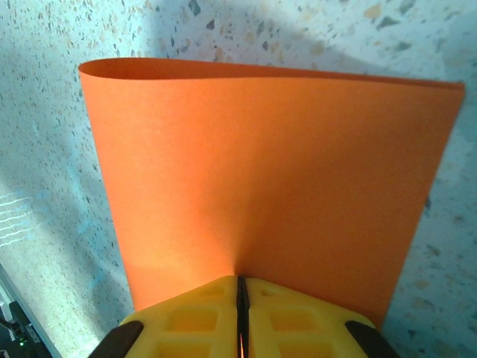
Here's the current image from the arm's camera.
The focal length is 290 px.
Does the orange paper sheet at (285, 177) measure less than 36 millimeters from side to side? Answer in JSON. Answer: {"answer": false}
